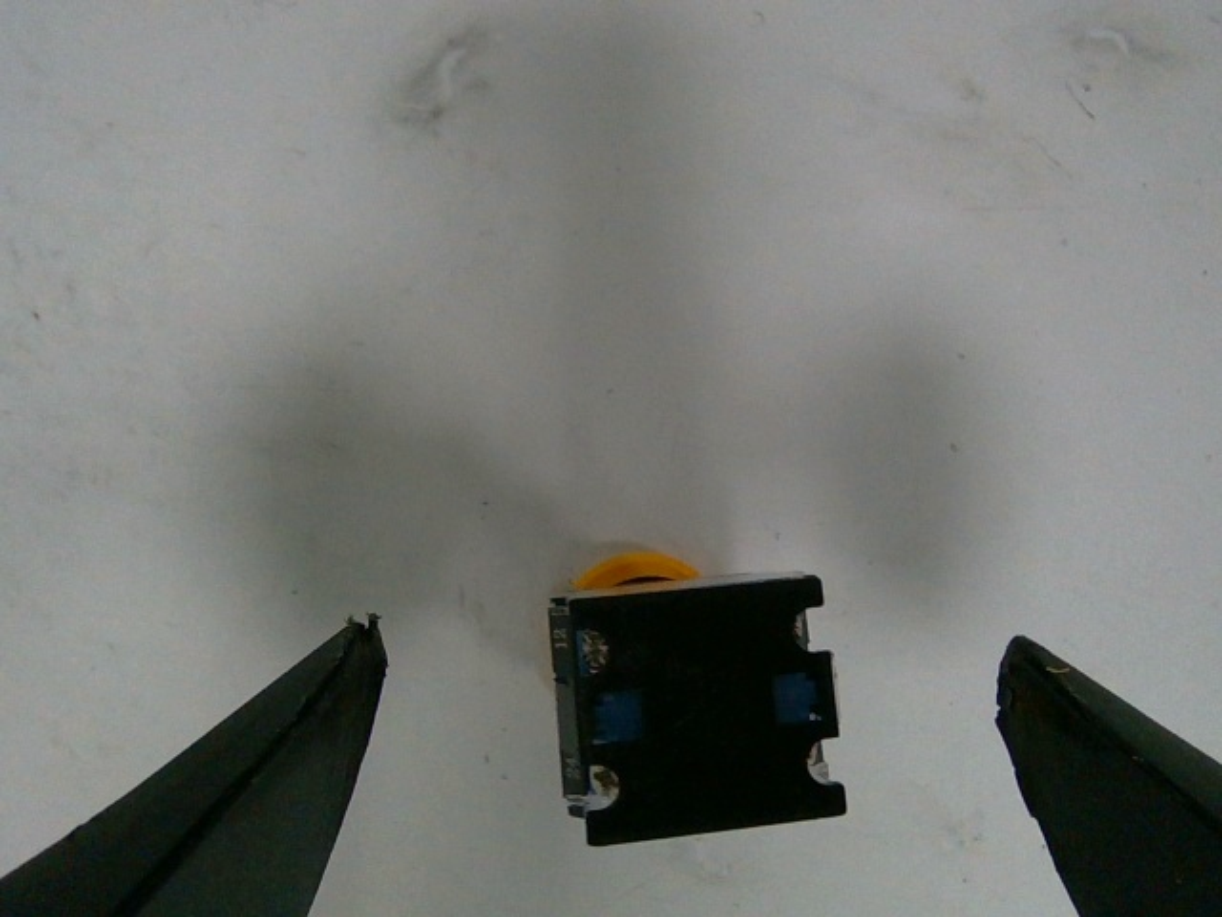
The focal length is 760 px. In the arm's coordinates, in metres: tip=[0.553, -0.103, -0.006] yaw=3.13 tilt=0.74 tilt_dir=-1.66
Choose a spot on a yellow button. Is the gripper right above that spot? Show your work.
Yellow button: pixel (636, 568)
Going straight down, the gripper lands at: (673, 629)
Error right in the image: about 0.001 m
Error up in the image: about 0.013 m
Image right, in the arm's axes = (cos(yaw), sin(yaw)) = (cos(3.13), sin(3.13)) = (-1.000, 0.012)
Image up, in the arm's axes = (-sin(yaw), cos(yaw)) = (-0.012, -1.000)
Move = error right * image right + error up * image up = 0.001 * (-1.000, 0.012) + 0.013 * (-0.012, -1.000) = (-0.001, -0.013) m
Target = tip + move = (0.553, -0.103) + (-0.001, -0.013) = (0.552, -0.116) m
Distance to move = sqrt((-0.001)^2 + (-0.013)^2) = 0.013 m
Lined up (within 0.02 m)? 0.013 < 0.02, so yes
